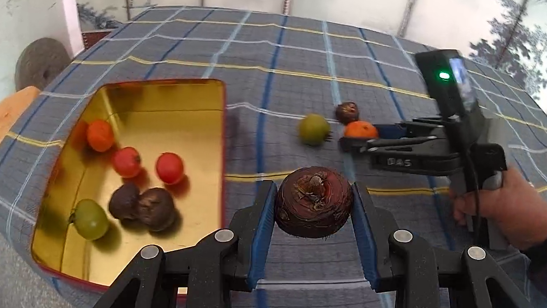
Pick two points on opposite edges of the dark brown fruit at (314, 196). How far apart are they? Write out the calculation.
Real size ≈ 3.3 cm
Endpoints: (310, 238), (317, 166)
Size in pixels = √((317 - 310)² + (238 - 166)²) = 72 px
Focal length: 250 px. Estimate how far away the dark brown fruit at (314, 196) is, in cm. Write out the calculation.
Distance from the camera = focal length × real size / size in pixels = 250 × 3.3 / 72 = 11.5 cm
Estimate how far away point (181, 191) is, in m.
0.22
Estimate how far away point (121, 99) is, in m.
0.26
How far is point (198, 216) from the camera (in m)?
0.20
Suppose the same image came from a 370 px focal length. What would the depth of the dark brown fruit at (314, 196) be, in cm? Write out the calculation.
Distance from the camera = focal length × real size / size in pixels = 370 × 3.3 / 72 = 17.0 cm
